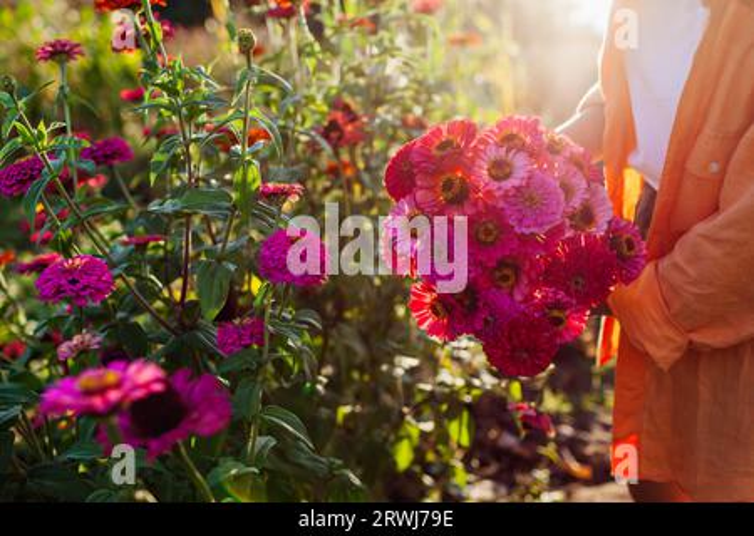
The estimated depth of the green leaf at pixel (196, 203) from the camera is 1.42 m.
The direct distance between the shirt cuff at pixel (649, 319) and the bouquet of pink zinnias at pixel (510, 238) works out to 0.34 m.
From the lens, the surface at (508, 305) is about 1.31 m away.
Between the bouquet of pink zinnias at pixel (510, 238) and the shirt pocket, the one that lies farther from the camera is the shirt pocket.
